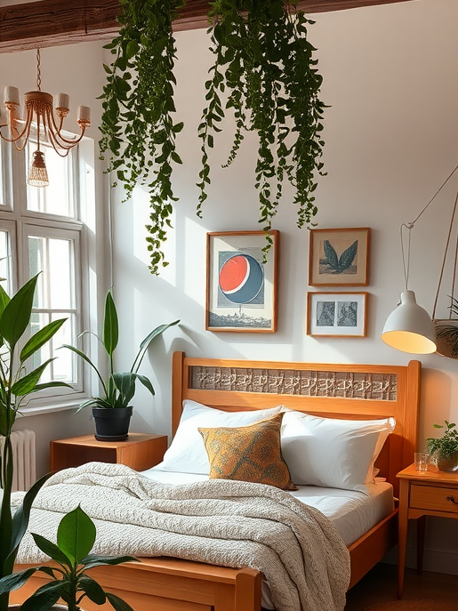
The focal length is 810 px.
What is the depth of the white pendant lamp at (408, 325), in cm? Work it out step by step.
Edge pixels: (408, 289), (408, 353)
Physical size ≈ 32.6 cm
Size in pixels = 353 - 289 = 64 px
Distance = focal length * physical size / size in pixels = 810 * 32.6 / 64 = 412.6 cm
